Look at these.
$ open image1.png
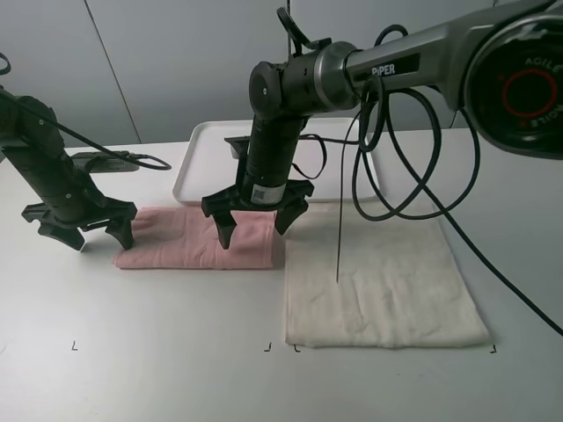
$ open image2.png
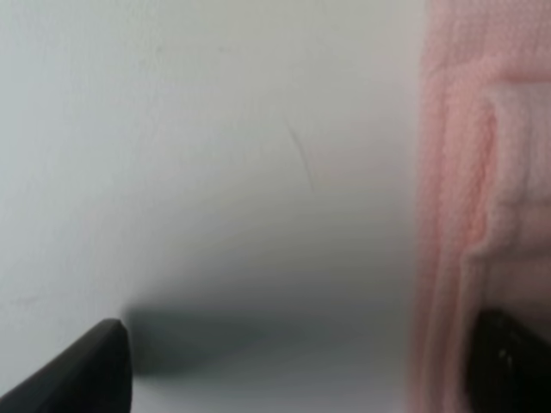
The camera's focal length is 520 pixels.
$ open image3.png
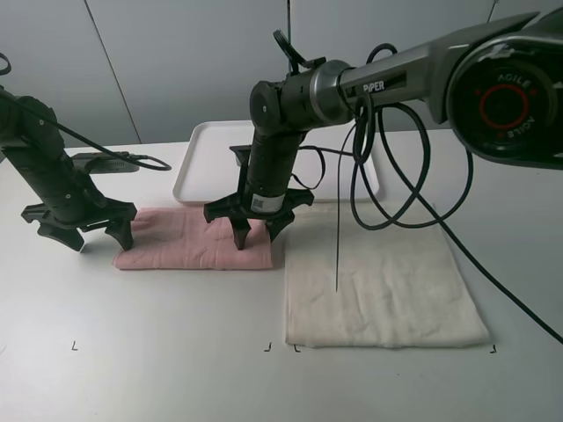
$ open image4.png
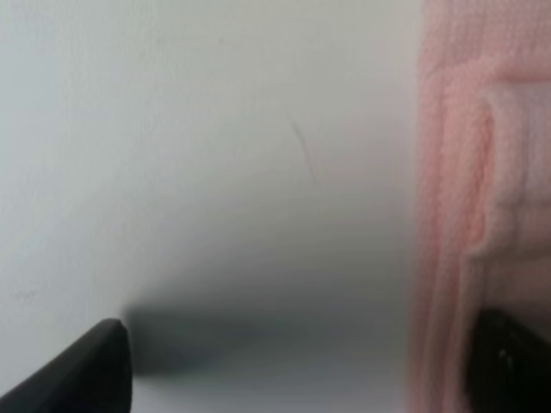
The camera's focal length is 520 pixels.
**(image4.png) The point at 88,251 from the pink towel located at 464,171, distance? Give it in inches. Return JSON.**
{"estimate_in": 3.1}

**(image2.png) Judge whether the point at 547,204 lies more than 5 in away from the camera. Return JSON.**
{"estimate": false}

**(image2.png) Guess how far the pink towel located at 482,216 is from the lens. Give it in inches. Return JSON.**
{"estimate_in": 4.1}

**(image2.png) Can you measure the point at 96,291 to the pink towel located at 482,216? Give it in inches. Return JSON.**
{"estimate_in": 3.3}

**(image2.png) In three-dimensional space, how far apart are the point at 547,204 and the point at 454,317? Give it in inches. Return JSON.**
{"estimate_in": 1.2}

